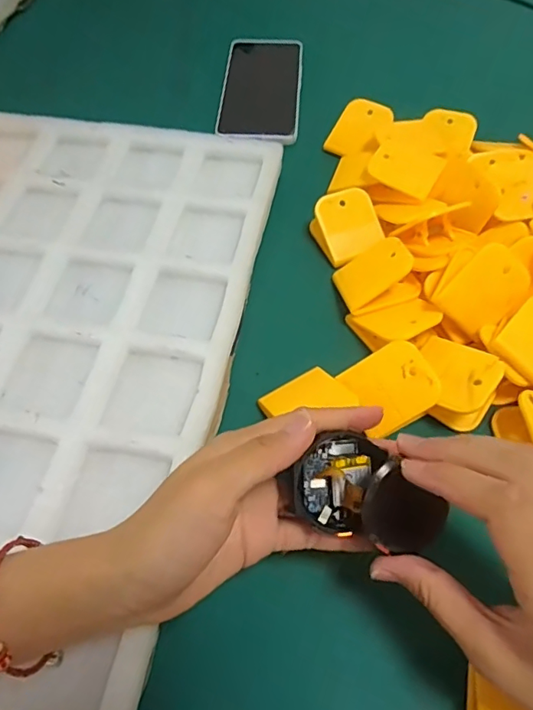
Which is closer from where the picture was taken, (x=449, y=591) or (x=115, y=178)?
(x=449, y=591)

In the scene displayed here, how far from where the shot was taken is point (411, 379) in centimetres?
31.0

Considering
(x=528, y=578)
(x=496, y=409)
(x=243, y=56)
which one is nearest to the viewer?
(x=528, y=578)

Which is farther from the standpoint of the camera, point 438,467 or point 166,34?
point 166,34

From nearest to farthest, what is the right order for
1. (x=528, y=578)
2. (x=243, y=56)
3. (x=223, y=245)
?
(x=528, y=578) → (x=223, y=245) → (x=243, y=56)

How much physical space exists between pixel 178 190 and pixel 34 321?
155mm

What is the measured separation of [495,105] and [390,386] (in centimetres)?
43.0

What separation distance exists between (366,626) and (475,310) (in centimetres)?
20.6

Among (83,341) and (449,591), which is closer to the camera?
(449,591)

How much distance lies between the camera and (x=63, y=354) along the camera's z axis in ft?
1.06

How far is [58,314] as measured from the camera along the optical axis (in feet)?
1.13

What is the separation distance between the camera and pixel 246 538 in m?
0.24

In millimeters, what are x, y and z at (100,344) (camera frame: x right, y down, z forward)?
(-107, -7, 326)

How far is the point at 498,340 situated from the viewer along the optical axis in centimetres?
31.1

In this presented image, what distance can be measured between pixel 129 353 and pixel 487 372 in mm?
225

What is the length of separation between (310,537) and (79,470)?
0.14 meters

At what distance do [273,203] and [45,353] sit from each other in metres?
0.22

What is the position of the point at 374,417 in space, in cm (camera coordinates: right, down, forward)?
(5.6, 3.2, 26.0)

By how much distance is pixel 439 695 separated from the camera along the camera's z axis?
243mm

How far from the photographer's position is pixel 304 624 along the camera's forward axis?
0.27 meters

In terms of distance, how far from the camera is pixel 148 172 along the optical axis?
1.373 feet

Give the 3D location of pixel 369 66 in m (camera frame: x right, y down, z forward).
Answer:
(0.121, -0.341, 0.593)

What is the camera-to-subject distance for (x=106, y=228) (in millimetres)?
388
